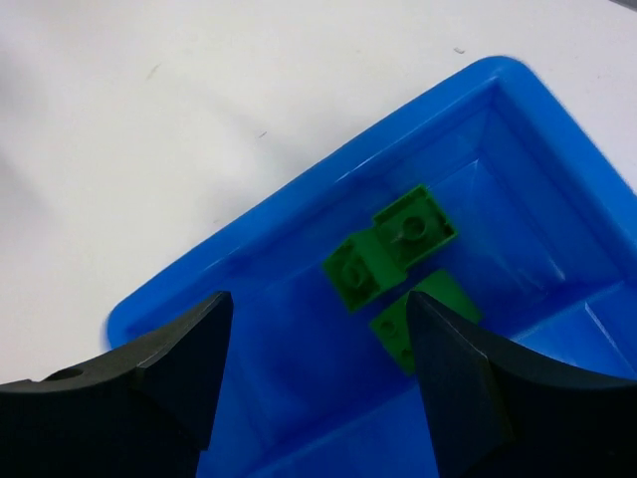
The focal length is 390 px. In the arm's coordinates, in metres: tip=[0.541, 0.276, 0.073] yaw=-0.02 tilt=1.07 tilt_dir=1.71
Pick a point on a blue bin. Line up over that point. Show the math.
Blue bin: at (317, 402)
Going straight down, the gripper lands at: (350, 305)
Error right in the picture ≈ -0.024 m
Error up in the picture ≈ -0.052 m
Picture right, in the arm's axes = (cos(yaw), sin(yaw)) = (cos(-0.02), sin(-0.02)) = (1.000, -0.020)
Picture up, in the arm's axes = (-sin(yaw), cos(yaw)) = (0.020, 1.000)
Move = error right · picture right + error up · picture up = -0.024 · (1.000, -0.020) + (-0.052) · (0.020, 1.000) = (-0.025, -0.052) m
New position = tip + move = (0.541, 0.276) + (-0.025, -0.052) = (0.516, 0.224) m
Distance to move = √((-0.025)² + (-0.052)²) = 0.058 m
Lined up before moving (within 0.02 m)? 0.058 ≥ 0.02, so no
